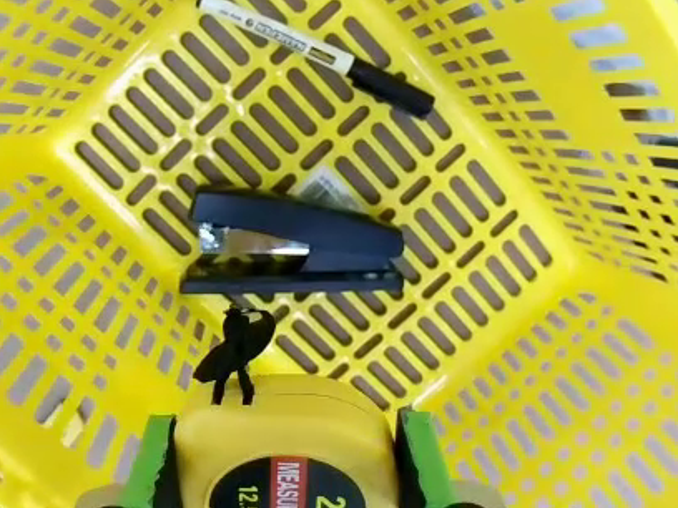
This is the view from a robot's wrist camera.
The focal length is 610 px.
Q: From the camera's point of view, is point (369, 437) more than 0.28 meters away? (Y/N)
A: N
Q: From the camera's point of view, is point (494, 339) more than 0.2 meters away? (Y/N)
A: Y
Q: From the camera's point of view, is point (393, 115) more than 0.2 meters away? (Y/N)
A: Y
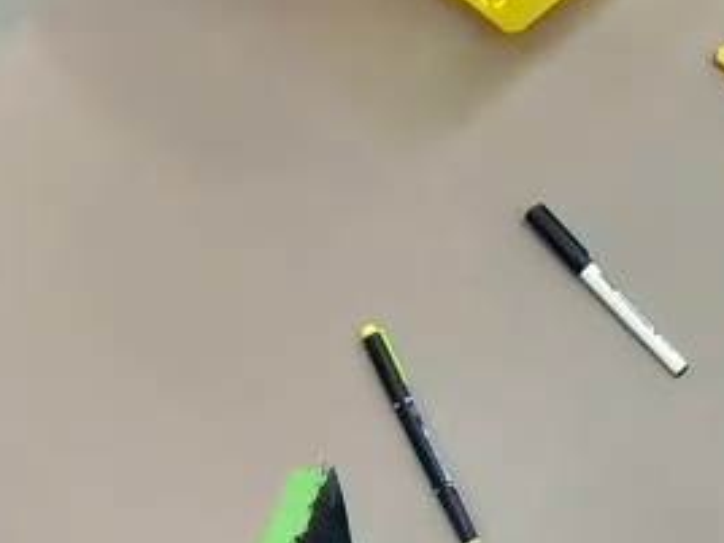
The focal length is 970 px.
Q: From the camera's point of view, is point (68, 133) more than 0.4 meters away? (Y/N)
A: Y
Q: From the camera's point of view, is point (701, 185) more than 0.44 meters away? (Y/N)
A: Y
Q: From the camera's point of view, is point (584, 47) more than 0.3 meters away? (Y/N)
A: Y
